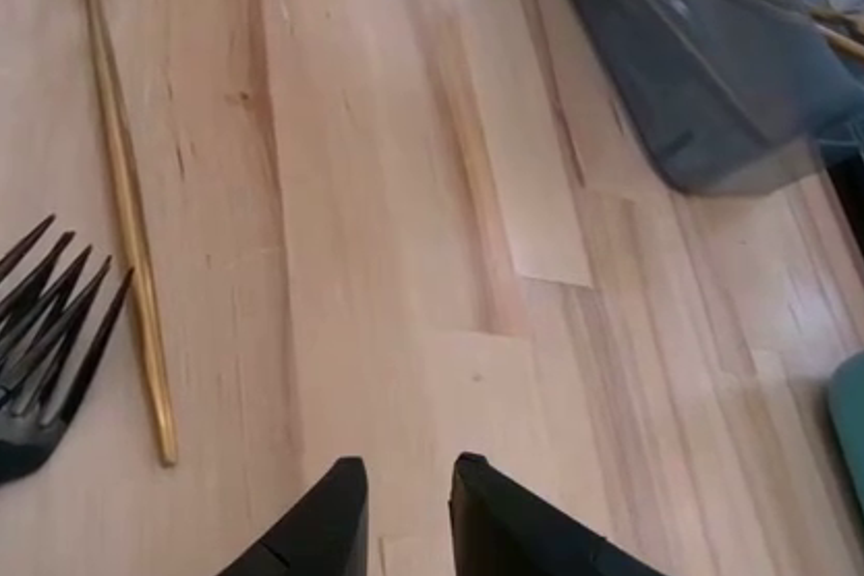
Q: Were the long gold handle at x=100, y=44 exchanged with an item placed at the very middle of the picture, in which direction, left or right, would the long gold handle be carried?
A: right
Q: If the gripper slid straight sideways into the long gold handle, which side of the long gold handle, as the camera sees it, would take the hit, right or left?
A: right
